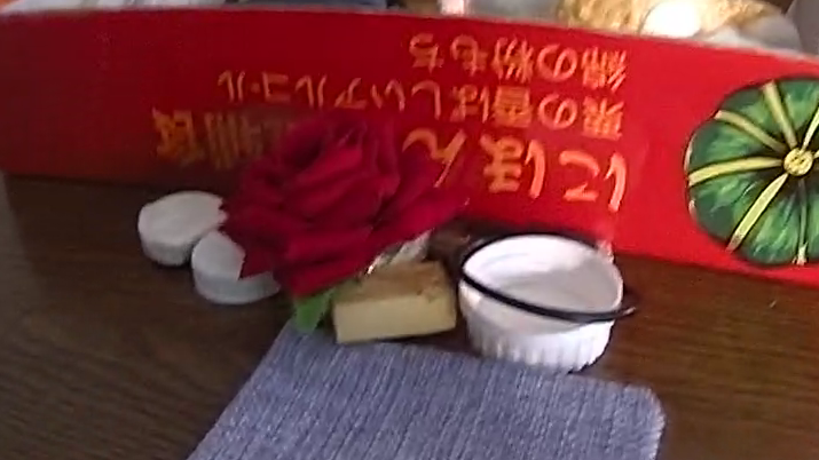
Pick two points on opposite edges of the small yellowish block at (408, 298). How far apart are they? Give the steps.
Actual size ≈ 3.1 cm
Edges: (330, 306), (454, 294)
Apparent size = √((454 − 330)² + (306 − 294)²) = 125 px
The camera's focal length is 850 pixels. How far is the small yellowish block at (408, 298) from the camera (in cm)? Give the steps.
Distance from the camera = focal length × actual size / apparent size = 850 × 3.1 / 125 = 21.1 cm
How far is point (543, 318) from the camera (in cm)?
20.0
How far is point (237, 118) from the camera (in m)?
0.261
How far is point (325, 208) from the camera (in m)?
0.201
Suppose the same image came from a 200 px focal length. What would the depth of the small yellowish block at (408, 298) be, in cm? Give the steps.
Distance from the camera = focal length × actual size / apparent size = 200 × 3.1 / 125 = 5.0 cm
